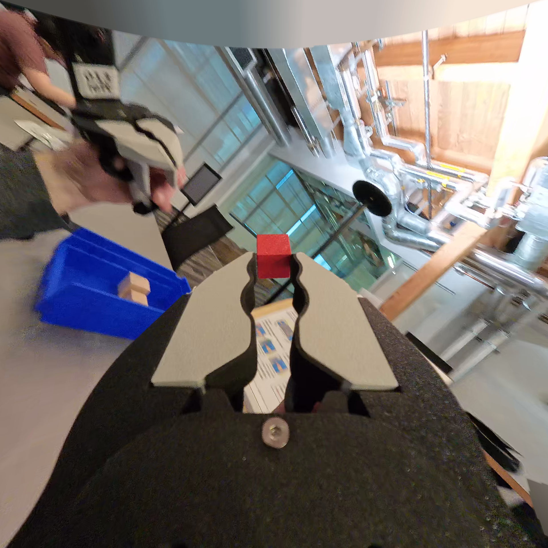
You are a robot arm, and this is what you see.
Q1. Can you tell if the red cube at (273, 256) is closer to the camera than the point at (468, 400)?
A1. Yes.

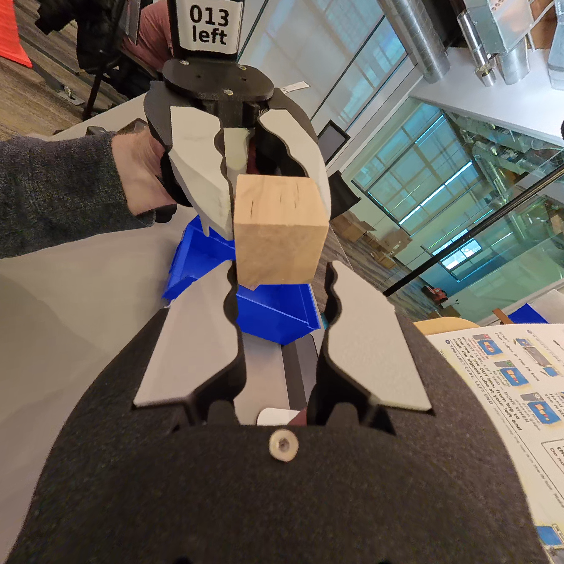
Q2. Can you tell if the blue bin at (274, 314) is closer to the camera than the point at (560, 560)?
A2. No.

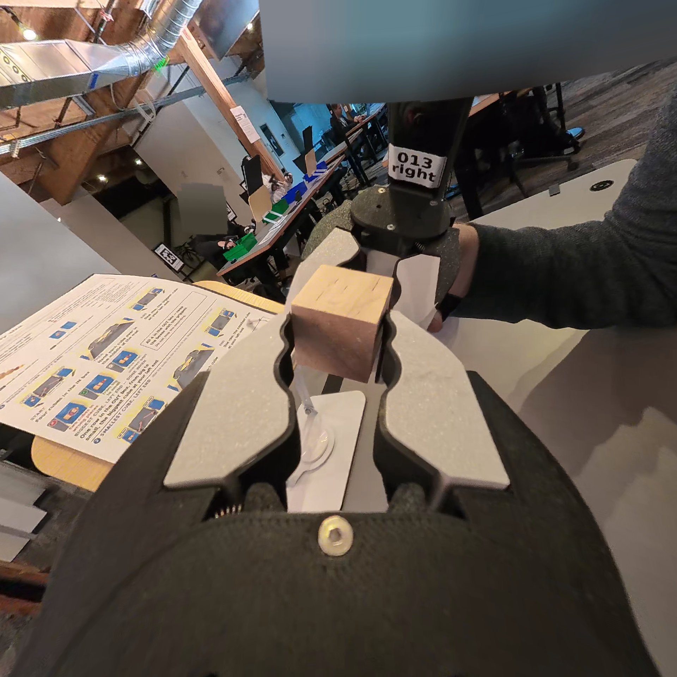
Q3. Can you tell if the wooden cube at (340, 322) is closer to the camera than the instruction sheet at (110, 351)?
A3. Yes.

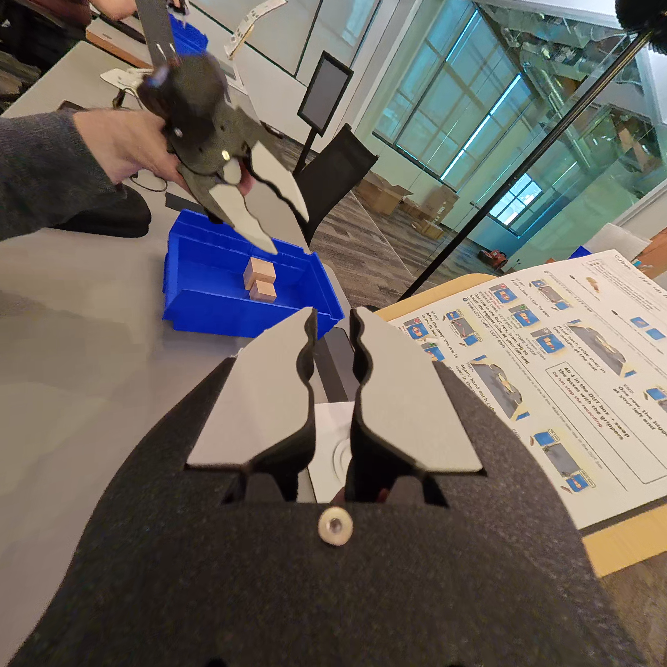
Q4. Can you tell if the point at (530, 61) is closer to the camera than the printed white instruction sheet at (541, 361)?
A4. No.

